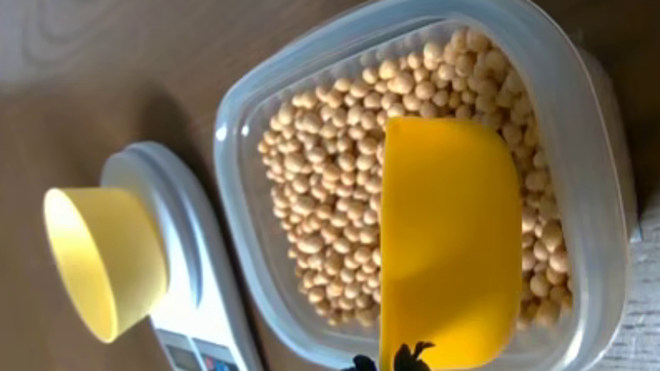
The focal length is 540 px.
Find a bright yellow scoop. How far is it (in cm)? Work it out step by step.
Pixel: (451, 235)
Endpoints: (451, 120), (451, 368)
Size in pixels = 368 - 120 = 248 px
Physical size: about 5.5 cm
Distance = focal length * physical size / size in pixels = 540 * 5.5 / 248 = 12.0 cm
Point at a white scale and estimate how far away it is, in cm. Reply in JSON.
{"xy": [200, 316], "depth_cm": 41.3}
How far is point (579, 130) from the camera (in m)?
0.12
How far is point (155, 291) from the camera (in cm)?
38.7
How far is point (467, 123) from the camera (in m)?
0.13
